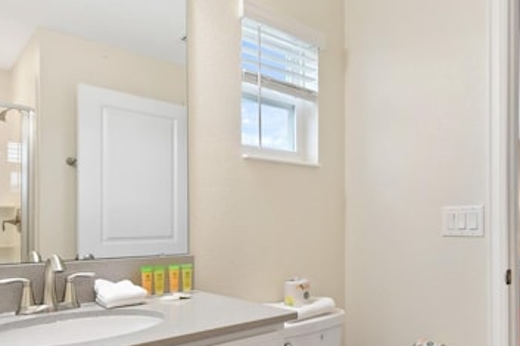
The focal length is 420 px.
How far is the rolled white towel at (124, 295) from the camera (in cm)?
127.9
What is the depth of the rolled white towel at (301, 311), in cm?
172.8
